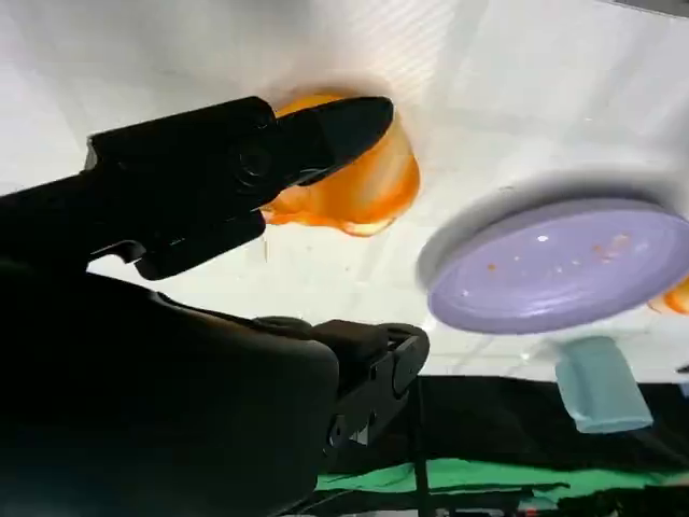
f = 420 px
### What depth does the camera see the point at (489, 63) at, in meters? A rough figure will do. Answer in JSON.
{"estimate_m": 0.20}

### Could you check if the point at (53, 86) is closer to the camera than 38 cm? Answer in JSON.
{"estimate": true}

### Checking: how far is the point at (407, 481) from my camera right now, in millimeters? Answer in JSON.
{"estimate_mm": 806}

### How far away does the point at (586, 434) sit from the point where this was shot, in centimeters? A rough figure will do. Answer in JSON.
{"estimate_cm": 88}

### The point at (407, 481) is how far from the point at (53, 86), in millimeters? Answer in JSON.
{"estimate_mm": 832}

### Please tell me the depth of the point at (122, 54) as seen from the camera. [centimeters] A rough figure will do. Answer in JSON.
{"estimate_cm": 19}

